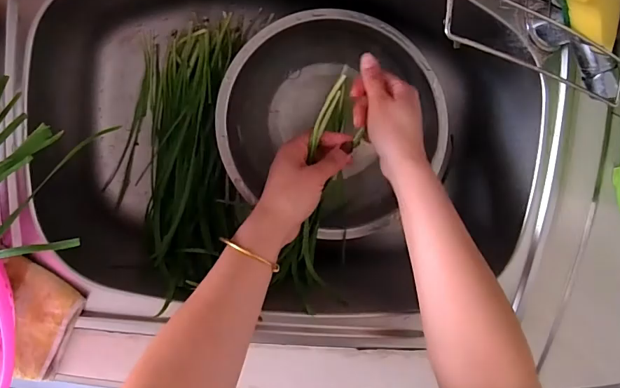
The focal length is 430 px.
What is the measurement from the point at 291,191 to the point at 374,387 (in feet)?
0.778

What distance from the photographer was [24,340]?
361 mm

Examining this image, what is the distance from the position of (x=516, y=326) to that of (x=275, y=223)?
228 mm

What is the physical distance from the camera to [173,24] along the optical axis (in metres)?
0.486

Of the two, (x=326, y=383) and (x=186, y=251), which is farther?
(x=186, y=251)

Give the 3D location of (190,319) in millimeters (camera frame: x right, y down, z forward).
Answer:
(-90, 94, 308)

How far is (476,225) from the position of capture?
50.6cm

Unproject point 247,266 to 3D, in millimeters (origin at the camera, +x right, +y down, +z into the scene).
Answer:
(-52, 61, 356)

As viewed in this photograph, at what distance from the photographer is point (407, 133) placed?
40.4cm

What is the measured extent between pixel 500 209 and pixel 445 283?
174mm

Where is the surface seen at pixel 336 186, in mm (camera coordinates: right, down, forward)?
(33, -10, 536)

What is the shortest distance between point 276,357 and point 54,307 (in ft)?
0.759

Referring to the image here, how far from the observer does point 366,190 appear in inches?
22.39

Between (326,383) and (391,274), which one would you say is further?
(391,274)

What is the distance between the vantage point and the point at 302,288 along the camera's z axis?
467mm

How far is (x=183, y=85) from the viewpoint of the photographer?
490 millimetres

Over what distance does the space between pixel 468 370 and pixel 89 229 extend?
429mm

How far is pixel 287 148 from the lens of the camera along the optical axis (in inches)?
16.92

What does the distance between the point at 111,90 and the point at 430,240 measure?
40.2 cm

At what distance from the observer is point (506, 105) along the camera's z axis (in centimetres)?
44.9
